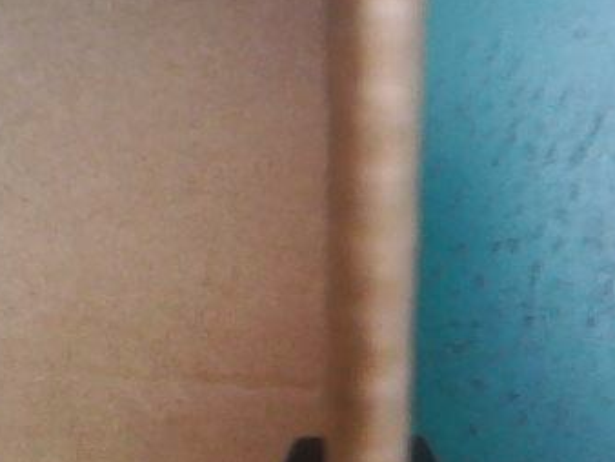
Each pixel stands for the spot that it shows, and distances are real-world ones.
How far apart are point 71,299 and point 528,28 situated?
0.14 m

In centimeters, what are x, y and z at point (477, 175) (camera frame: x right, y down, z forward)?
(4.5, -1.5, 23.4)

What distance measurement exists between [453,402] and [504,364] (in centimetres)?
1.6

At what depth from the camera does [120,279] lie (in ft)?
0.56

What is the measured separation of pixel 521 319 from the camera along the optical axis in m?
0.23

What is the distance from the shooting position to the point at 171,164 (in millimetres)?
168

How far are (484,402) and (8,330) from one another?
0.383 ft

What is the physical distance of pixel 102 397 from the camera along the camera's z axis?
0.18m

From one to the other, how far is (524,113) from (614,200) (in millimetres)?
32

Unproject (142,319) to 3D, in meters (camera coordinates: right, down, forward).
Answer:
(-0.031, 0.017, 0.172)

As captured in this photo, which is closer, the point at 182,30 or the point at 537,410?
the point at 182,30

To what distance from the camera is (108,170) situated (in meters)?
0.17

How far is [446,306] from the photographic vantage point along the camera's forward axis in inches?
9.12

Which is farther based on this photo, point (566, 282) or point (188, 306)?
point (566, 282)

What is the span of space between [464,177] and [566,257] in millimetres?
33

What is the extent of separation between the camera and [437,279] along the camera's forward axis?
233 millimetres

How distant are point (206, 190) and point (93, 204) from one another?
2.1 cm

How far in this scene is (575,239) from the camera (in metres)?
0.23

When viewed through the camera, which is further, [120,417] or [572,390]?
[572,390]

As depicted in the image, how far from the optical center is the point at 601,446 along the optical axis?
0.22m

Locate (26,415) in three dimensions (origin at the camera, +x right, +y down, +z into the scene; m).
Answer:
(-0.055, 0.036, 0.178)
